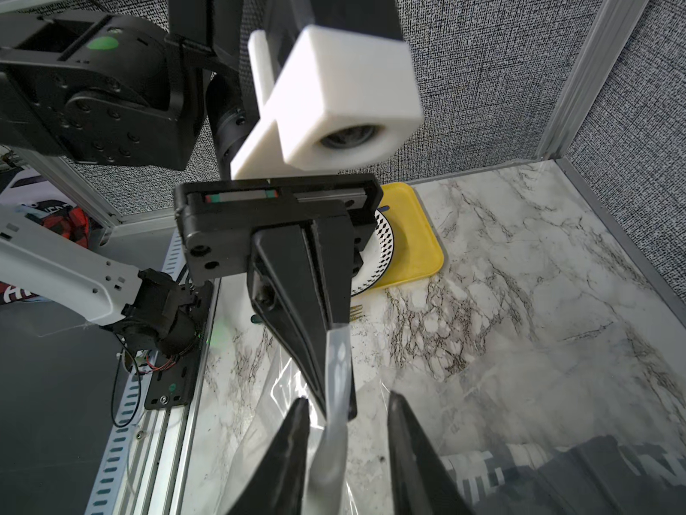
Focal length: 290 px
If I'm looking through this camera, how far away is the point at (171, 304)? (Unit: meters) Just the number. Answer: 0.42
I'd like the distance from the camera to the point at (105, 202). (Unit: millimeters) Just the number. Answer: 656
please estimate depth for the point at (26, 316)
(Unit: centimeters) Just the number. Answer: 58
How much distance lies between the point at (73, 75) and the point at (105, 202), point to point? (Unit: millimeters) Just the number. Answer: 648
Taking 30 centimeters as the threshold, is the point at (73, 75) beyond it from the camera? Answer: no
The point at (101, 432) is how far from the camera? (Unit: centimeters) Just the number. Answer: 44
